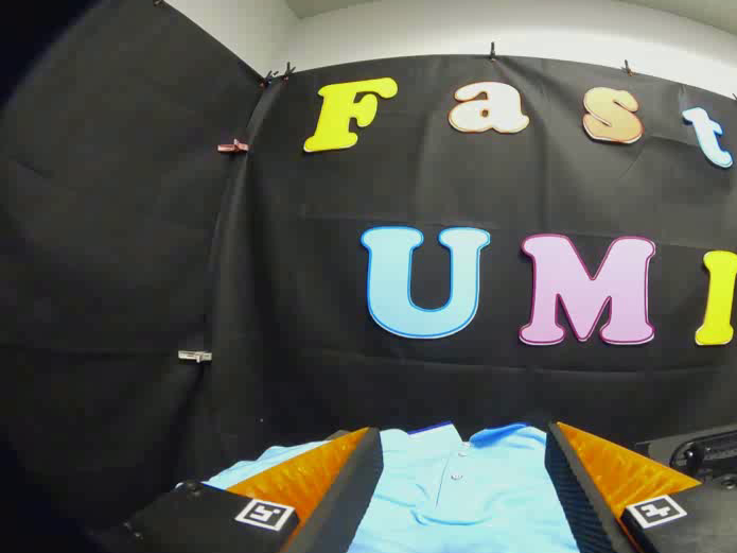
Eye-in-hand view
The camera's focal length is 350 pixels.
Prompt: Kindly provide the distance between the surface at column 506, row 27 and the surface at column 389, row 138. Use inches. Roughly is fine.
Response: 31 inches

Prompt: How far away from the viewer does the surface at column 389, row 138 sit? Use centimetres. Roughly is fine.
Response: 99 centimetres

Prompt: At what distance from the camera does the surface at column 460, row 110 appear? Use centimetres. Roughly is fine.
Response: 94 centimetres

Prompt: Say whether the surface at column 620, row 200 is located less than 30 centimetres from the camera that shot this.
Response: no

